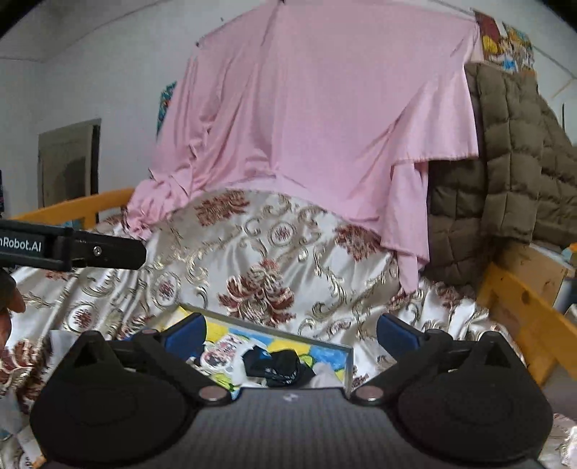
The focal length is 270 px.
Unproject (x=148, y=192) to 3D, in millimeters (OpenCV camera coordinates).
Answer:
(-496, -202, 815)

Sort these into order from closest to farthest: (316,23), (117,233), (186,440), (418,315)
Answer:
(186,440)
(418,315)
(117,233)
(316,23)

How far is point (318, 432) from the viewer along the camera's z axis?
4.3 cm

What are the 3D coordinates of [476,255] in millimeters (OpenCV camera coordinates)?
(435, 11, 524)

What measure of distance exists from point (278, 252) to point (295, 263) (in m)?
0.049

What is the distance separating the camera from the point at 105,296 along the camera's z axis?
432 millimetres

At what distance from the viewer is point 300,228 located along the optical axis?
0.637 m

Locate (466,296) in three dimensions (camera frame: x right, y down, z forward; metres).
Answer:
(0.419, 0.109, 0.538)

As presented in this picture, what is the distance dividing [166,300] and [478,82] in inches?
36.62

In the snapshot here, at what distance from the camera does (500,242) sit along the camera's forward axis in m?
0.474

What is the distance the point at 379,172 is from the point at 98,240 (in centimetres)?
90.1

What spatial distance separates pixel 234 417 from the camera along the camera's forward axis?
47mm

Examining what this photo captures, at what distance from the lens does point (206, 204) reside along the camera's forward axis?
718 mm

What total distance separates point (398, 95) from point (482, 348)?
1.013 metres

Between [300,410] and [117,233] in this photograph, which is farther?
[117,233]

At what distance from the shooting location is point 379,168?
0.872 m

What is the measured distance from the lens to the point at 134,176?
46.32 inches

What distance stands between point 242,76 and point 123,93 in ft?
2.441

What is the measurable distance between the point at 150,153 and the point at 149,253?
811 mm

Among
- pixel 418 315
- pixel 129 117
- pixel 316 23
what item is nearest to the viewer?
pixel 418 315

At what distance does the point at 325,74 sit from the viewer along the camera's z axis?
2.788ft

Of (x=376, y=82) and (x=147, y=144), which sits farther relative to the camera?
(x=147, y=144)

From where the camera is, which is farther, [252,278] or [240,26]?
[240,26]
